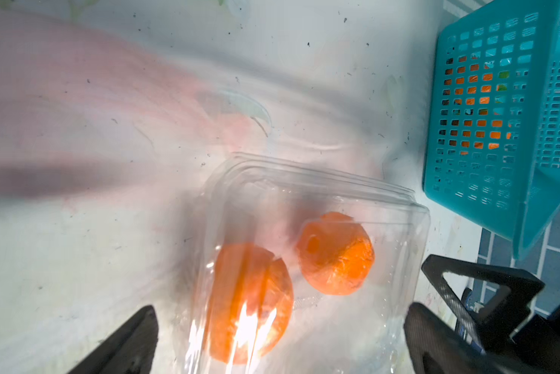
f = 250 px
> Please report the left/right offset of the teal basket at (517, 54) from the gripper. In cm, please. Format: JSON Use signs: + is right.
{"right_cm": 22.1}
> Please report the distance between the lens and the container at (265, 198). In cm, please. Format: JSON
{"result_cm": 18.5}
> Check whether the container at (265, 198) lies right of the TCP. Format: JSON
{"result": false}
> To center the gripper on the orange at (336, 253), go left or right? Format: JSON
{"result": "right"}
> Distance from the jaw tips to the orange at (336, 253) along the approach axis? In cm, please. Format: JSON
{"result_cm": 7.9}
